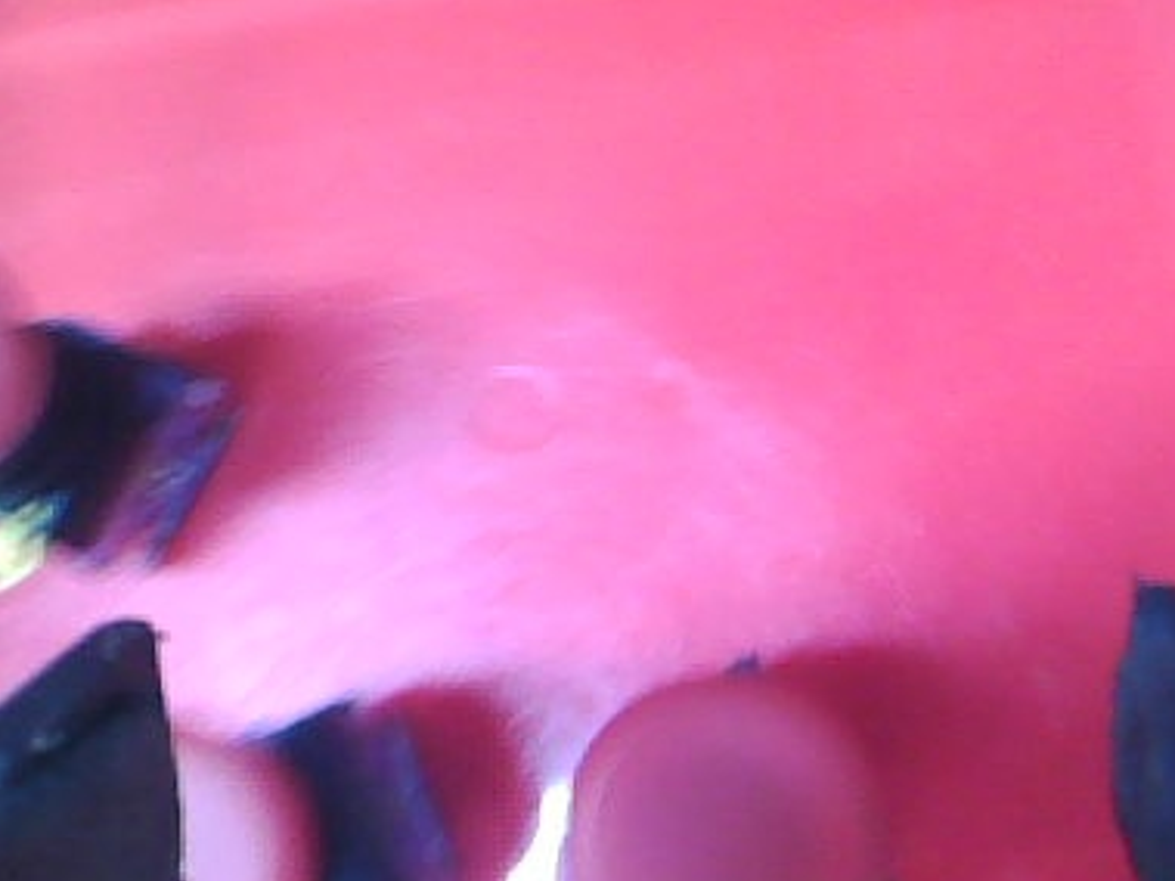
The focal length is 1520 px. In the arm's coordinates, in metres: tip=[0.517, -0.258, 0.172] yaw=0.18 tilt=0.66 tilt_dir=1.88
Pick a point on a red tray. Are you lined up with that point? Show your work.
Red tray: at (844, 224)
Spot straight below the gripper: (725, 742)
Offset right in the image ~ 0.020 m
Offset up in the image ~ 0.087 m
Image right, in the arm's axes = (cos(yaw), sin(yaw)) = (cos(0.18), sin(0.18)) = (0.984, 0.179)
Image up, in the arm's axes = (-sin(yaw), cos(yaw)) = (-0.179, 0.984)
Move = offset right * image right + offset up * image up = 0.020 * (0.984, 0.179) + 0.087 * (-0.179, 0.984) = (0.004, 0.089) m
Target = tip + move = (0.517, -0.258) + (0.004, 0.089) = (0.521, -0.169) m
Length of the move = sqrt(0.004**2 + 0.089**2) = 0.089 m
Lined up (within 0.02 m)? 0.089 >= 0.02, so no
